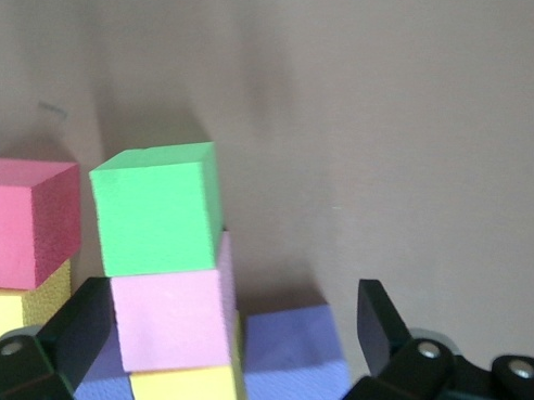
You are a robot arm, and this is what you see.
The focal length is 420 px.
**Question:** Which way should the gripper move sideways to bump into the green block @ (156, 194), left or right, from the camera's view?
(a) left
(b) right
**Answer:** (a)

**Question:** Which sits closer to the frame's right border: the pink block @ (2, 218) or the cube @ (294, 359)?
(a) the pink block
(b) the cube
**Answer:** (b)

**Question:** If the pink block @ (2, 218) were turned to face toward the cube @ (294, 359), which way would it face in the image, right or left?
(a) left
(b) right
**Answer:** (b)

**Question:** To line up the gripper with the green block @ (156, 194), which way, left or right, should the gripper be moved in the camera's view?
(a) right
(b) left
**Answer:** (b)

